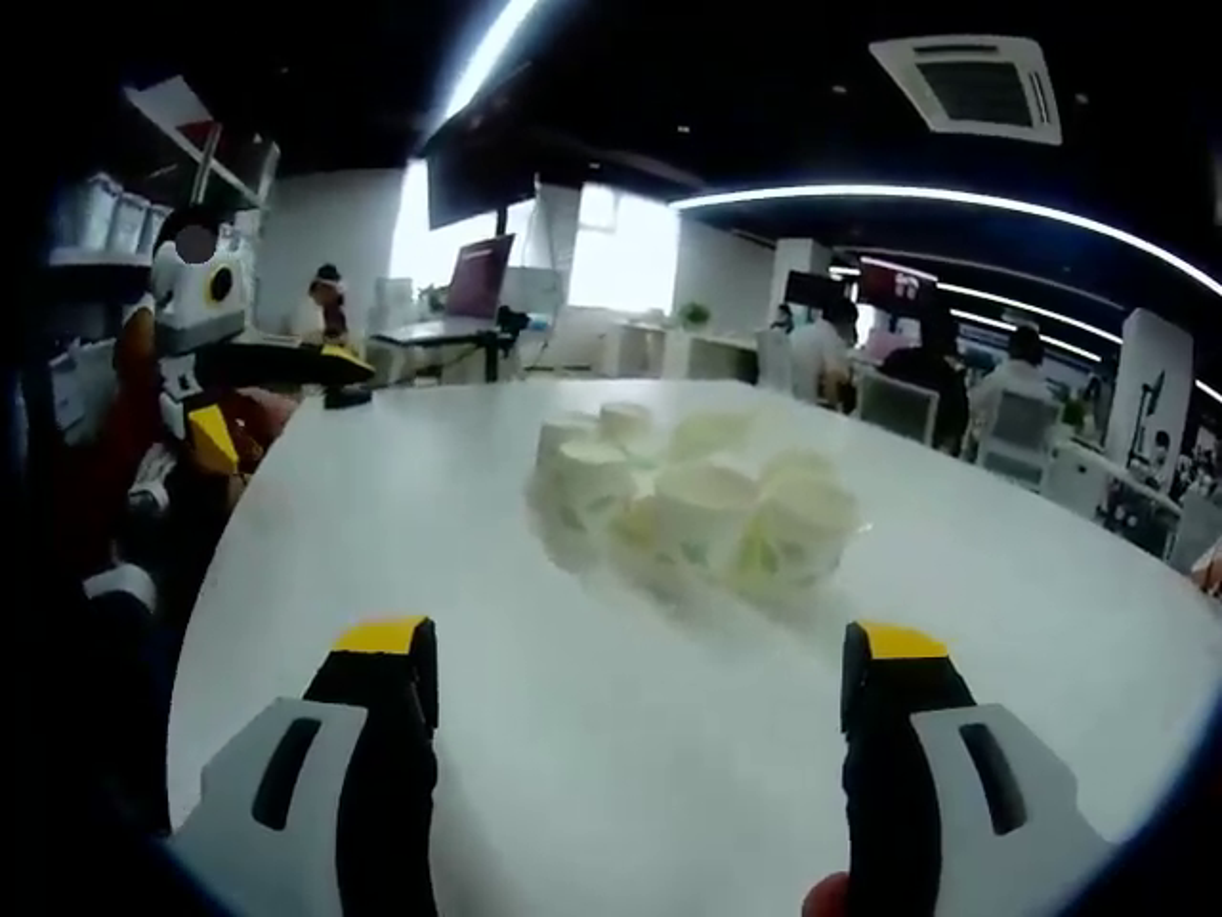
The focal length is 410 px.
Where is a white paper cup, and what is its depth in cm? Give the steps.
Position in the image: (707, 501)
Edges: (655, 499), (742, 533)
Span in pixels = √((742 − 655)² + (533 − 499)²) = 93 px
True span ≈ 5.9 cm
Distance from the camera = focal length × true span ÷ span in pixels = 410 × 5.9 ÷ 93 = 26.0 cm
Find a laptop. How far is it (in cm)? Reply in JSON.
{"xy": [472, 300], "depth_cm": 97.4}
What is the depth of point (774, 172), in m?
3.459
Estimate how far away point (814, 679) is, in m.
0.196
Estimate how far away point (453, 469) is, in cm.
42.0
